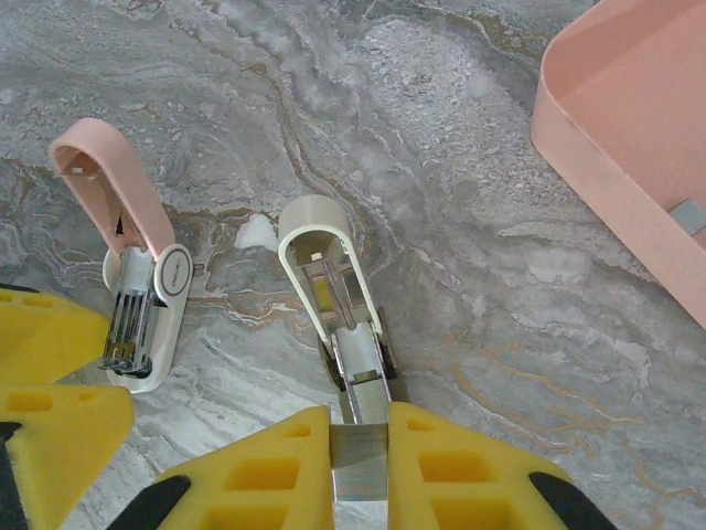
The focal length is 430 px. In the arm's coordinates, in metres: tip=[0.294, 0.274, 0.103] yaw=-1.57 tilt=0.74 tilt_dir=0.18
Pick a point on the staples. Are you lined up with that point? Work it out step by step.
Staples: at (359, 476)
Going straight down, the gripper lands at: (360, 428)
Error right in the image ≈ -0.001 m
Error up in the image ≈ -0.010 m
Image right, in the arm's axes = (cos(yaw), sin(yaw)) = (cos(-1.57), sin(-1.57)) = (0.001, -1.000)
Image up, in the arm's axes = (-sin(yaw), cos(yaw)) = (1.000, 0.001)
Move = error right · image right + error up · image up = -0.001 · (0.001, -1.000) + (-0.010) · (1.000, 0.001) = (-0.010, 0.001) m
Goal = tip + move = (0.294, 0.274) + (-0.010, 0.001) = (0.284, 0.275) m
Length of the move = √((-0.010)² + 0.001²) = 0.010 m
Lined up (within 0.02 m)? 0.010 < 0.02, so yes
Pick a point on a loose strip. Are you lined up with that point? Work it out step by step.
Loose strip: at (686, 215)
Going straight down, the gripper lands at: (360, 428)
Error right in the image ≈ 0.121 m
Error up in the image ≈ 0.073 m
Image right, in the arm's axes = (cos(yaw), sin(yaw)) = (cos(-1.57), sin(-1.57)) = (0.001, -1.000)
Image up, in the arm's axes = (-sin(yaw), cos(yaw)) = (1.000, 0.001)
Move = error right · image right + error up · image up = 0.121 · (0.001, -1.000) + 0.073 · (1.000, 0.001) = (0.073, -0.121) m
Goal = tip + move = (0.294, 0.274) + (0.073, -0.121) = (0.367, 0.153) m
Length of the move = √(0.073² + (-0.121)²) = 0.141 m
Lined up (within 0.02 m)? 0.141 ≥ 0.02, so no
